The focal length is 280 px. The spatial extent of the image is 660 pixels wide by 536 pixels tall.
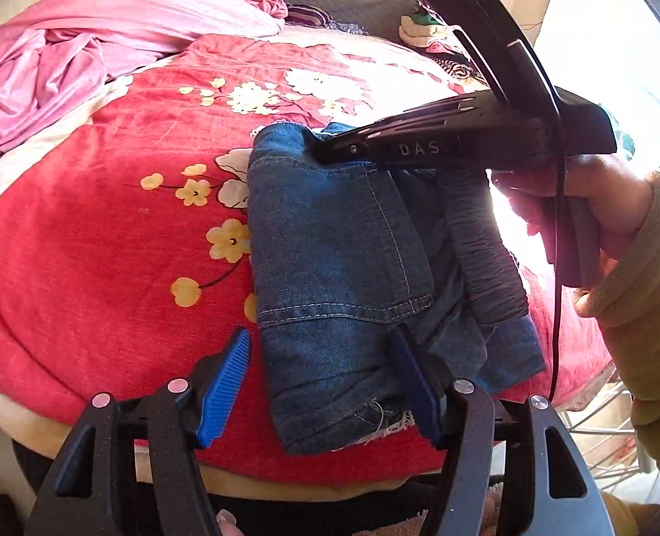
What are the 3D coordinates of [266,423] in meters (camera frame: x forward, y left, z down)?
(0.112, 0.029, 0.072)

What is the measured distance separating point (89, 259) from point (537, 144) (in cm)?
23.3

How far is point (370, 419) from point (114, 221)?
0.180 m

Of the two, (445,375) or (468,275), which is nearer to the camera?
(445,375)

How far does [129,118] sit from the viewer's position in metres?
0.206

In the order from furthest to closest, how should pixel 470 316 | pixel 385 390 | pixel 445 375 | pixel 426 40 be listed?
pixel 426 40
pixel 470 316
pixel 385 390
pixel 445 375

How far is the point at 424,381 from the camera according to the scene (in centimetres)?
8.0

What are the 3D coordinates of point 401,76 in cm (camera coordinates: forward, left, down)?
(50.9, -16.8, -43.3)

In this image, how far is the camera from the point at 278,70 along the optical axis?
0.316m

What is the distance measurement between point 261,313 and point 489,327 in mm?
112

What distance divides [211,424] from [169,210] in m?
0.133

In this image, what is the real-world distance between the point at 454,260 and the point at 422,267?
0.021 metres

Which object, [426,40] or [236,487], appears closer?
[236,487]

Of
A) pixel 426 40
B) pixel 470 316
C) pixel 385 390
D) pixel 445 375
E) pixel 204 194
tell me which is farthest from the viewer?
pixel 426 40

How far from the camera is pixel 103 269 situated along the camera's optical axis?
11.9 centimetres

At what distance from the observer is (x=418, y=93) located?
43.2cm

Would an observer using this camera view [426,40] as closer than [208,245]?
No

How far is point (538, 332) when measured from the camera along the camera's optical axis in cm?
17.2

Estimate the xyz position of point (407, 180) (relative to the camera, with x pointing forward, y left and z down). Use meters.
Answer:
(0.143, -0.043, -0.048)

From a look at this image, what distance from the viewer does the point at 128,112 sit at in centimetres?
21.0

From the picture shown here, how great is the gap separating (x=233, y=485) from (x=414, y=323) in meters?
0.123

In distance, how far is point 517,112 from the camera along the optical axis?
8.7 centimetres

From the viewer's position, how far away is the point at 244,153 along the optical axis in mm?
191
